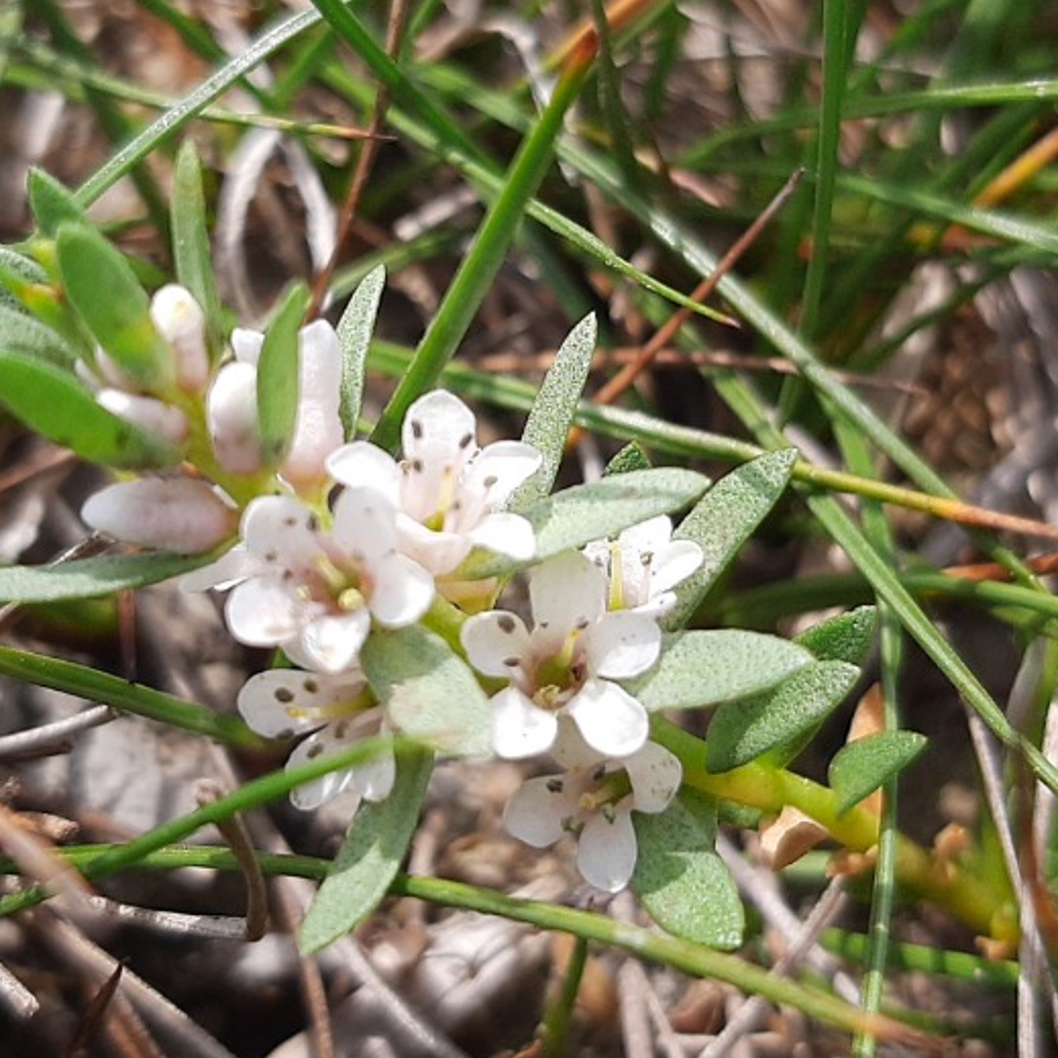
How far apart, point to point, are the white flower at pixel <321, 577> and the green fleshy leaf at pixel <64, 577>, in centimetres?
0.8
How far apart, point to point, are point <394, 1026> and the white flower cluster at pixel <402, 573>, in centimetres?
3.4
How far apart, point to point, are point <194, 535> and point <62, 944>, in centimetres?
3.0
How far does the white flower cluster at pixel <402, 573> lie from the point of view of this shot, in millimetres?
64
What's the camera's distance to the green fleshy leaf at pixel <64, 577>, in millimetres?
64
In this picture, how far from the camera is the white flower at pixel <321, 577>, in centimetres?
6.7
